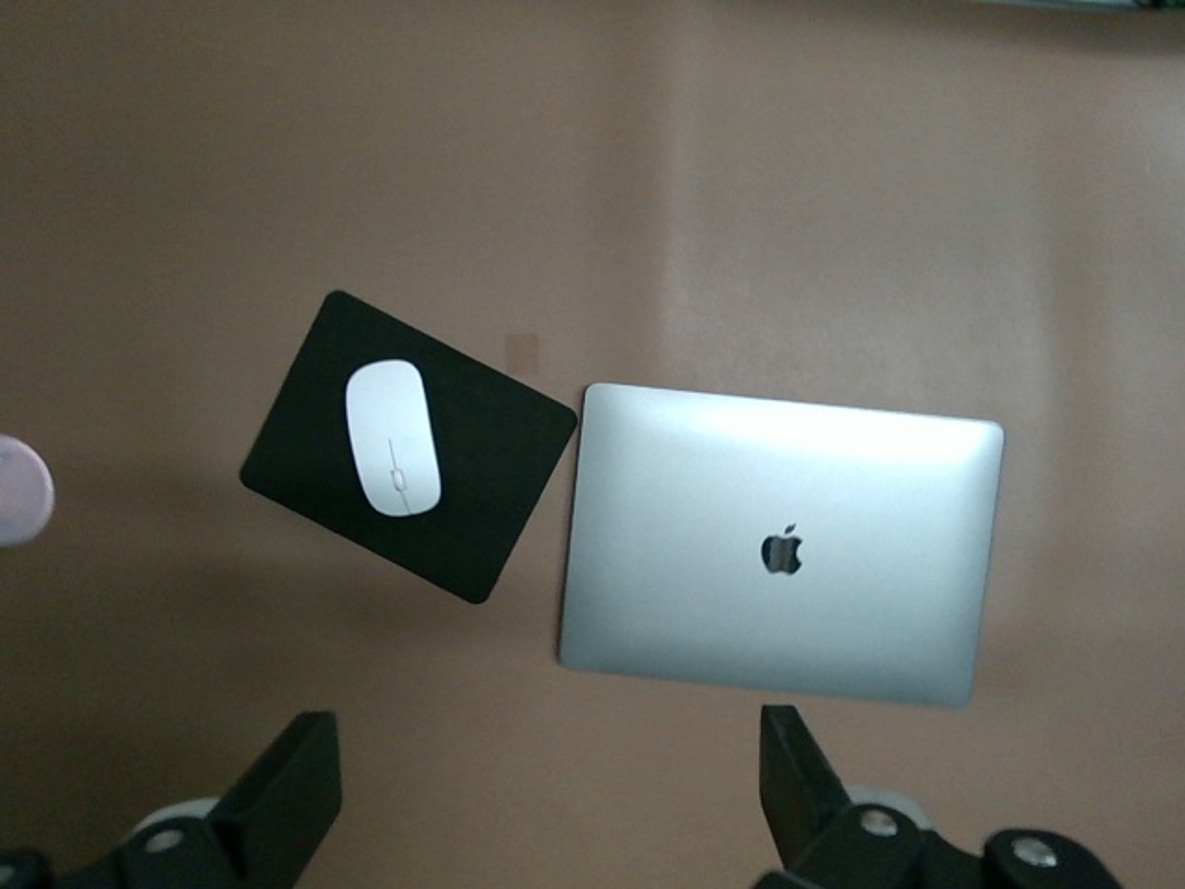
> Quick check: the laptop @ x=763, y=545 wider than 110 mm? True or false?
True.
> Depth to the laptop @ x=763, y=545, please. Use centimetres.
52.1
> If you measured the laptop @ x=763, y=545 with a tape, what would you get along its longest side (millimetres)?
303
